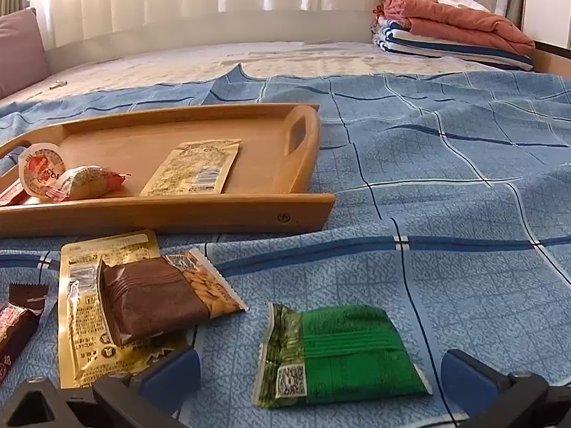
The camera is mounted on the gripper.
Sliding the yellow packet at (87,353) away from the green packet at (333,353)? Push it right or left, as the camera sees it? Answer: Left.
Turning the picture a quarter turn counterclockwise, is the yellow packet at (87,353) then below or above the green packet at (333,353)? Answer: Below.
